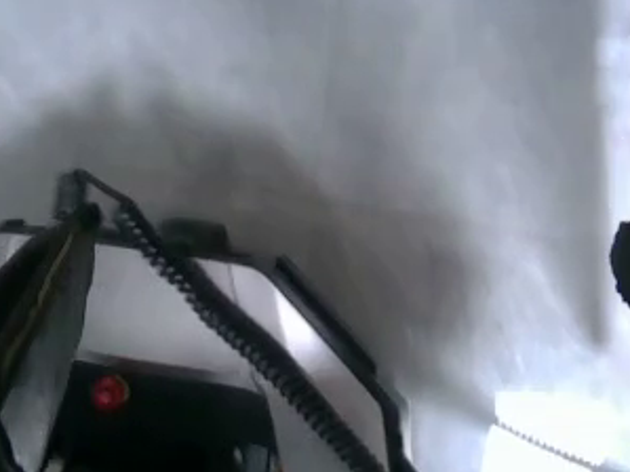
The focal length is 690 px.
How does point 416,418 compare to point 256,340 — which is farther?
point 416,418

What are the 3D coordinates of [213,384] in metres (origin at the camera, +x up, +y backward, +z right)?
(-0.122, -0.568, -0.084)

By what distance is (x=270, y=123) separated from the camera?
739 mm

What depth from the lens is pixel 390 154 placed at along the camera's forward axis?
2.362ft

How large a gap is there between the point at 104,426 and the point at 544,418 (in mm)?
439

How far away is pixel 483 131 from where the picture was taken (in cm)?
70.2

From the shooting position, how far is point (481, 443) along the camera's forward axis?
0.73m

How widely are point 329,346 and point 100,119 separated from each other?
39.9 centimetres

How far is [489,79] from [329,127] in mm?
168

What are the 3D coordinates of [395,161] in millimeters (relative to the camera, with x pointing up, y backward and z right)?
(77, -720, 82)

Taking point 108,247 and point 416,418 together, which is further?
point 416,418

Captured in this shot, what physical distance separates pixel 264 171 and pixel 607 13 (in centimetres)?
37.2

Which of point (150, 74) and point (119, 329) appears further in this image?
point (150, 74)

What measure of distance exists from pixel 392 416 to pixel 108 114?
1.505ft

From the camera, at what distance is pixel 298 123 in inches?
28.88

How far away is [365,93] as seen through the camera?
2.361ft

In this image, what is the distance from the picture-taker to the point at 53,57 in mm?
772

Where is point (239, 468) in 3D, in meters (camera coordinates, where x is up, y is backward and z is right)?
(-0.196, -0.576, -0.064)

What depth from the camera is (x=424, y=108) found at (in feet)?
2.33

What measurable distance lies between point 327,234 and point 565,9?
1.058 ft

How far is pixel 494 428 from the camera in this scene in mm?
728
